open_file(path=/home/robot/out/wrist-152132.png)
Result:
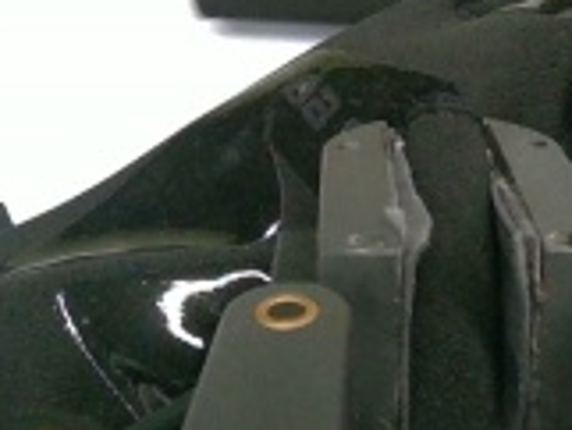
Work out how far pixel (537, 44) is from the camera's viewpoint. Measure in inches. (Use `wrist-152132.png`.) 5.1 inches
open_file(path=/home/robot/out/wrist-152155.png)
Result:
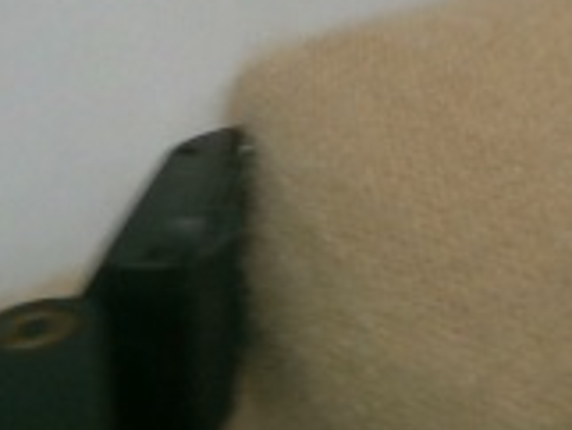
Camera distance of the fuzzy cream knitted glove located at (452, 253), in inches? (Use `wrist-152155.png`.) 3.3 inches
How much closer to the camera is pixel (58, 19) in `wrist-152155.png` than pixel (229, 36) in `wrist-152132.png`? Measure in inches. 2.2 inches
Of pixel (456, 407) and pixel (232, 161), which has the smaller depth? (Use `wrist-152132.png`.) Pixel (456, 407)
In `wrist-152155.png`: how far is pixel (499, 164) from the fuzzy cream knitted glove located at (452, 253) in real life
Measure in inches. 0.5 inches
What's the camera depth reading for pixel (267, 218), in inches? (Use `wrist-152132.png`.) 4.9 inches
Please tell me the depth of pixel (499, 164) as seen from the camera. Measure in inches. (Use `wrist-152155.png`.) 3.4 inches
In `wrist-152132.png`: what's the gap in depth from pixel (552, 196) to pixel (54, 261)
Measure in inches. 1.5 inches
